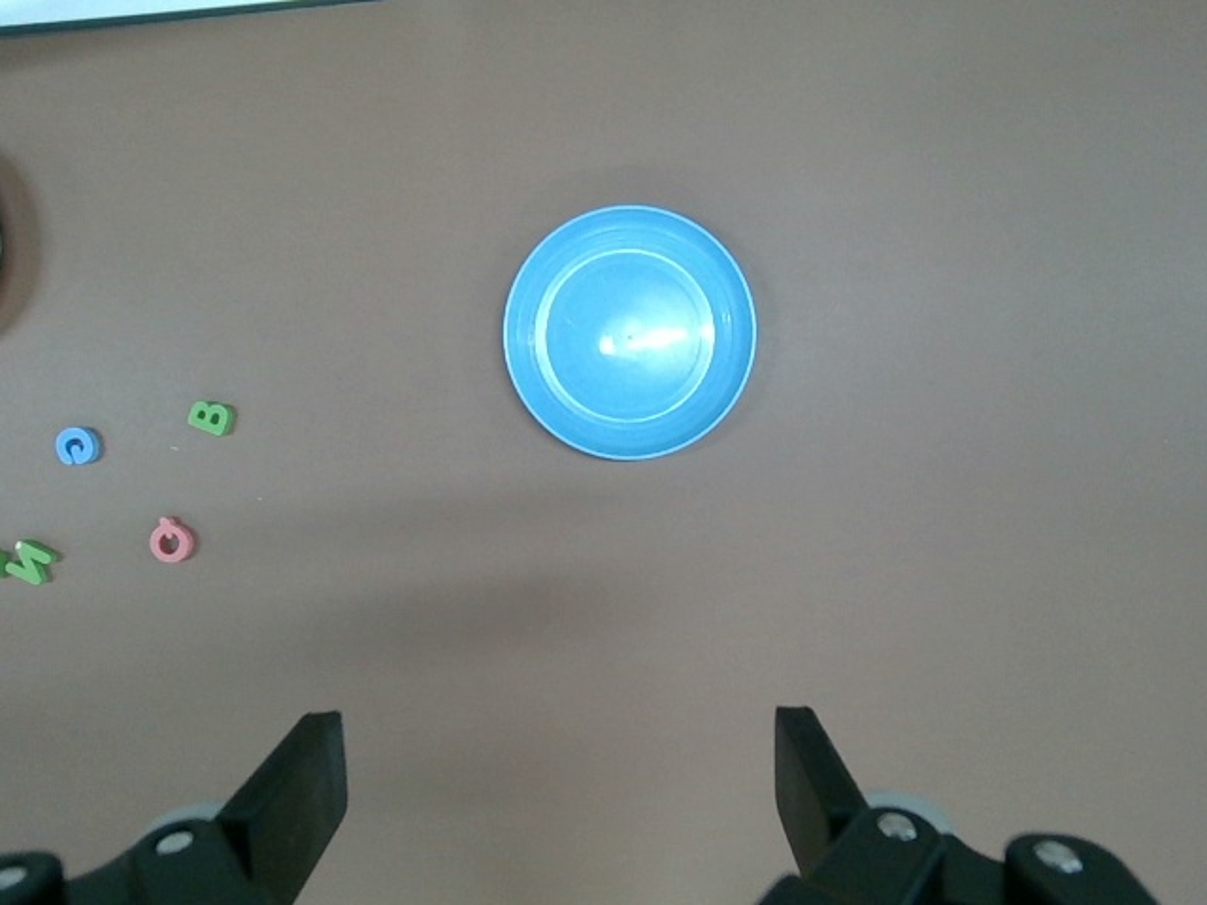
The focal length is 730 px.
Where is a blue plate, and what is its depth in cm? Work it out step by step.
Pixel: (630, 310)
Opposite edges: (629, 206), (629, 459)
Size in the image = 459 - 206 = 253 px
Physical size ≈ 19.7 cm
Distance from the camera = focal length · physical size / size in the image = 730 · 19.7 / 253 = 56.8 cm
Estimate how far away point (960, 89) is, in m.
0.576
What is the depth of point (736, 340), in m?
0.577
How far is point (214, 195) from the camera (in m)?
0.593
